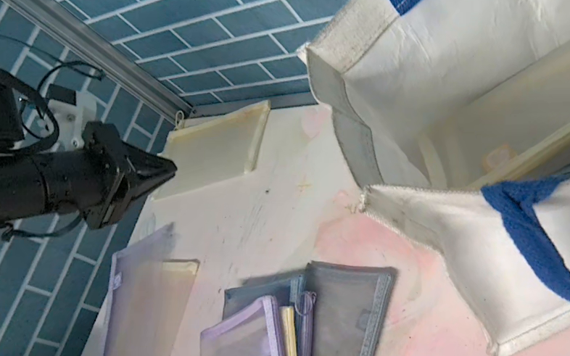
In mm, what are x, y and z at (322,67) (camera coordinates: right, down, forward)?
(28, -66, 333)

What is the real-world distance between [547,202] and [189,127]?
0.719 metres

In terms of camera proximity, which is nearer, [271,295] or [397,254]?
[397,254]

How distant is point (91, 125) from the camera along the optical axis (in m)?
0.536

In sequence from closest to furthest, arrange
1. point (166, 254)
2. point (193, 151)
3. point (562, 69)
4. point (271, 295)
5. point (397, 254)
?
1. point (562, 69)
2. point (397, 254)
3. point (271, 295)
4. point (166, 254)
5. point (193, 151)

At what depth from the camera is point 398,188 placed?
0.762 feet

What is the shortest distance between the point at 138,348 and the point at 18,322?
0.200m

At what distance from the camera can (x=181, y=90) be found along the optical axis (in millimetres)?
882

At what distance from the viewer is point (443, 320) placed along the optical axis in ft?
1.423

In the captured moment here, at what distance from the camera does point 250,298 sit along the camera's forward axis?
1.993 ft

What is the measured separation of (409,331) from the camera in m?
0.452

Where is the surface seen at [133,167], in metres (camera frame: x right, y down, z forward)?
(-0.153, -0.005, 0.576)

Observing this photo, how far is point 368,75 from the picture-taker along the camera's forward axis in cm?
34.9

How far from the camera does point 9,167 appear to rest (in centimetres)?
49.0

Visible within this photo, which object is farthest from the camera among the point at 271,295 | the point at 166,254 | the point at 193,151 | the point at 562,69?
the point at 193,151

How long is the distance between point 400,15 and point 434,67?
4.7 centimetres

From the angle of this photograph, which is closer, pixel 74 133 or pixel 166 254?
pixel 74 133

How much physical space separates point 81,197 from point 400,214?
38.6 cm

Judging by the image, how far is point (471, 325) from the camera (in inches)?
16.24

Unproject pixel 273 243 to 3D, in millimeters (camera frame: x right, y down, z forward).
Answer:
(-10, 79, 629)

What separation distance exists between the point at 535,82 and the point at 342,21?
15.3 cm

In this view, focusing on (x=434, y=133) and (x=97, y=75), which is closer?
(x=434, y=133)

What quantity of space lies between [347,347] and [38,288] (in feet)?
1.680
